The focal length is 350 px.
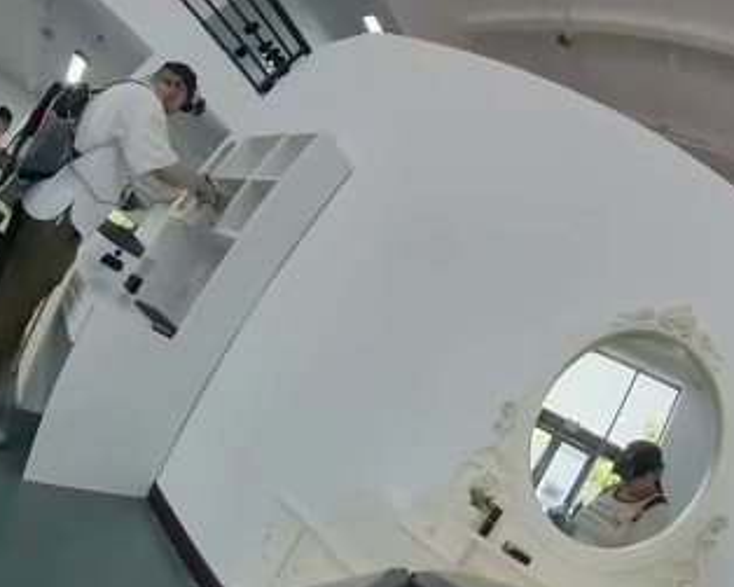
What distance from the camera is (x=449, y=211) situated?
1.36m

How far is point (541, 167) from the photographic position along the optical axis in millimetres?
1290

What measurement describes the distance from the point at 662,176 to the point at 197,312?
184.9 centimetres

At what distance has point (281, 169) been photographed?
1742 mm

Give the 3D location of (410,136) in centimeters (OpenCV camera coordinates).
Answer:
(20.1, -79.2, 179.8)

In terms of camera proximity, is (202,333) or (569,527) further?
(202,333)

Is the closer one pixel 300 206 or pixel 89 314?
pixel 89 314

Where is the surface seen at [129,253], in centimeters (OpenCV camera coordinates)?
(-162.6, -35.0, 232.6)

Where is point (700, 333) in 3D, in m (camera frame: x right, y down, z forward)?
(0.843, 0.042, 0.686)

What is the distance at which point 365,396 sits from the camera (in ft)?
3.54

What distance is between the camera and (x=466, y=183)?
141.3cm

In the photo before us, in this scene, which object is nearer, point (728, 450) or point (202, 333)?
point (728, 450)

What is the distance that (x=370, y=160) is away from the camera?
1840 mm

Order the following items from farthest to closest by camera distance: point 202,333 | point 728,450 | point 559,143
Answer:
1. point 202,333
2. point 559,143
3. point 728,450

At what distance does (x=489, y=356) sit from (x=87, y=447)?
156.9 cm

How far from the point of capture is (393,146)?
1.82 metres

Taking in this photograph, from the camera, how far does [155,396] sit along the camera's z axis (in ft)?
4.51

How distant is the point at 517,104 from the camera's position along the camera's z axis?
1.59 m

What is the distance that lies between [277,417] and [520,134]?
1.51 metres

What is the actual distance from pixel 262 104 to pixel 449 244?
300.7 centimetres

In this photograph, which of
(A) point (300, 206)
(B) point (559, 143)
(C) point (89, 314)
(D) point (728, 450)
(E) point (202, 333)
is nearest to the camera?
(D) point (728, 450)

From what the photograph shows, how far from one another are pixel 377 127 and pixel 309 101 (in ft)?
3.58

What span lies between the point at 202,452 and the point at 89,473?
508 millimetres
